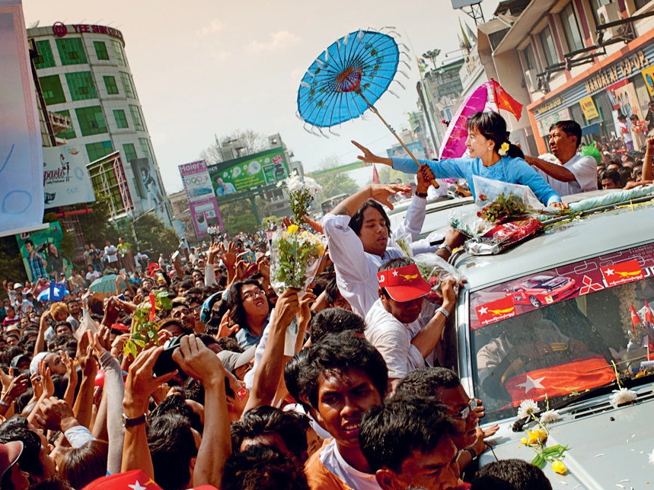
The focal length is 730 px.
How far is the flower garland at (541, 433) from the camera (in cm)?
315.4
